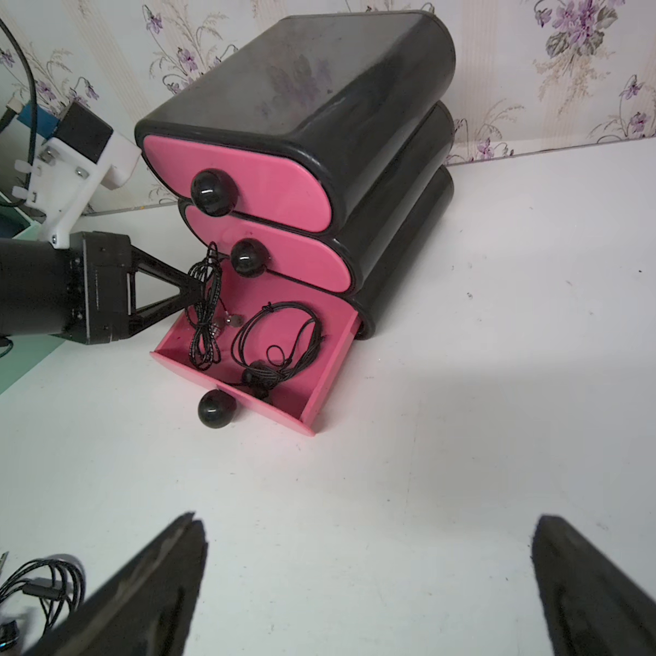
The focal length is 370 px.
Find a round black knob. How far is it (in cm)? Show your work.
Pixel: (214, 189)
Edges: (191, 192), (238, 192)
Apparent size = 238 - 191 = 47 px
Real size ≈ 3.1 cm
Distance from the camera = focal length * real size / apparent size = 370 * 3.1 / 47 = 24.4 cm
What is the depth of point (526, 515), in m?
0.25
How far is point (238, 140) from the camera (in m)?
0.23
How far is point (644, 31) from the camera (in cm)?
40.6
